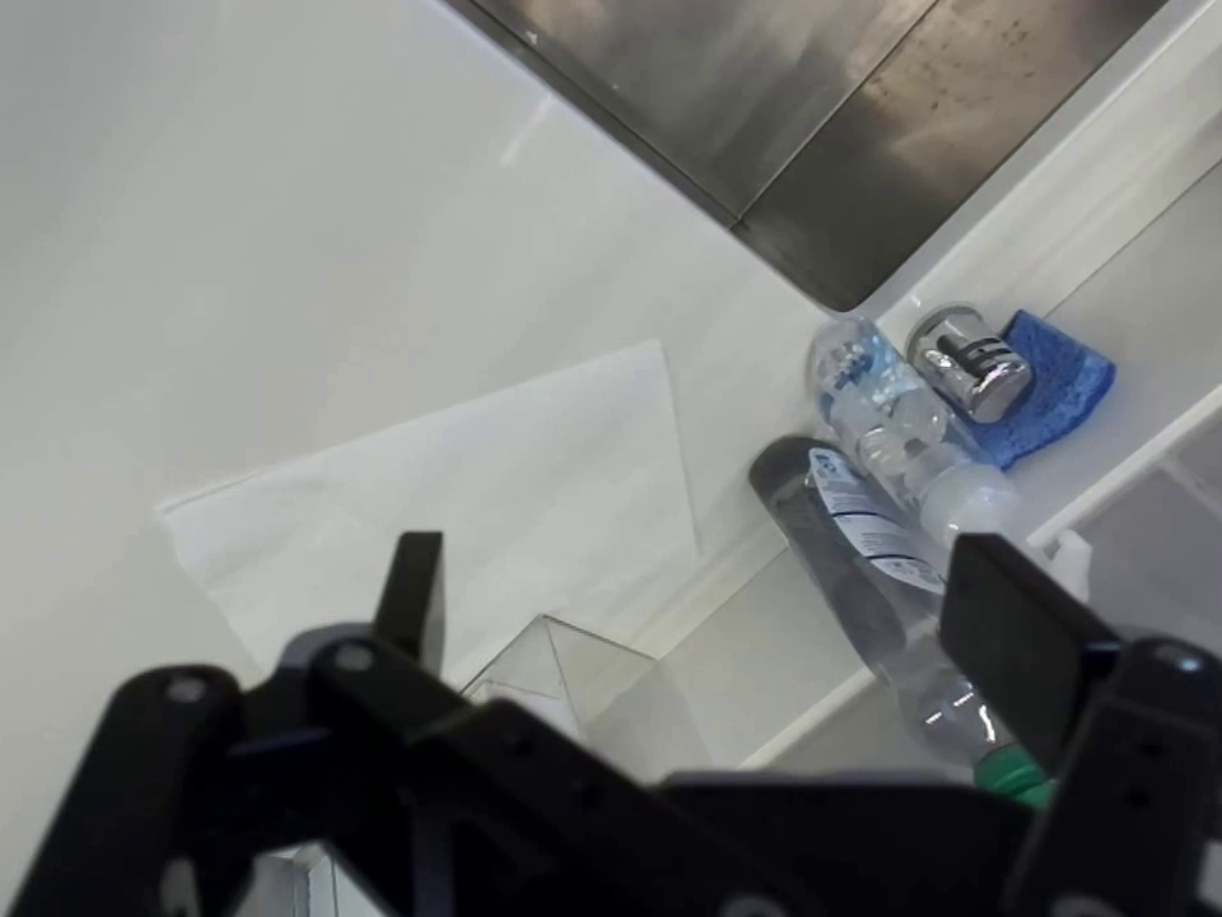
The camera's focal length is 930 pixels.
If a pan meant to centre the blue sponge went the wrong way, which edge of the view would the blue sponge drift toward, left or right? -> right
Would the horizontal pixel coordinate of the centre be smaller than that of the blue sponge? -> yes
